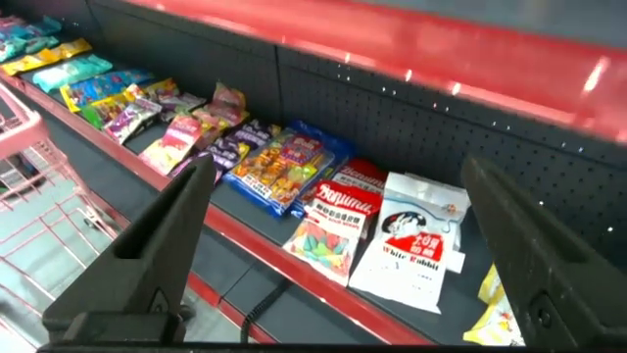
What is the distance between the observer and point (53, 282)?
1.08m

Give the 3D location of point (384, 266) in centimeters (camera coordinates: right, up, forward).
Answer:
(11.0, -13.9, 51.5)

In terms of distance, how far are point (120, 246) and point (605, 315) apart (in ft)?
0.36

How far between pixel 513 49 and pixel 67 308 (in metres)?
0.21

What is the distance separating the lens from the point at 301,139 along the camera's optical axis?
728mm

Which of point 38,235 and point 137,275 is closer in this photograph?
point 137,275

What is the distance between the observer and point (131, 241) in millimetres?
84

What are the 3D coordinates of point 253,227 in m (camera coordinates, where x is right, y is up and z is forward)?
(-0.116, -0.091, 0.600)

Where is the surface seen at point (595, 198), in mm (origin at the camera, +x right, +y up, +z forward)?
(439, -30, 509)

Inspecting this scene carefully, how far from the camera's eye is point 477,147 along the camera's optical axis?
22.34 inches

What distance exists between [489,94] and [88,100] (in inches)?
40.68

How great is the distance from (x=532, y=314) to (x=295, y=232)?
1.653 ft

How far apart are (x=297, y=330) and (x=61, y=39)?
1.41 meters

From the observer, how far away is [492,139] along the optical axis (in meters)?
0.55

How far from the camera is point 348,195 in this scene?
59.1 centimetres

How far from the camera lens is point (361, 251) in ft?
1.80

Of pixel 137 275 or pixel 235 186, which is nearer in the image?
pixel 137 275

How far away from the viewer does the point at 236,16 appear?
0.26 metres

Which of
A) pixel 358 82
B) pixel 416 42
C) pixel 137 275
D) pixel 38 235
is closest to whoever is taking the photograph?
pixel 137 275

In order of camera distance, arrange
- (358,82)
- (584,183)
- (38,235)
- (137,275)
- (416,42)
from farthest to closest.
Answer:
(38,235)
(358,82)
(584,183)
(416,42)
(137,275)

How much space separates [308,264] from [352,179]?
20.1cm

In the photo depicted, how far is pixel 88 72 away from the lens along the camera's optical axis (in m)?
1.02

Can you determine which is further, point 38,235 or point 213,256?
point 38,235
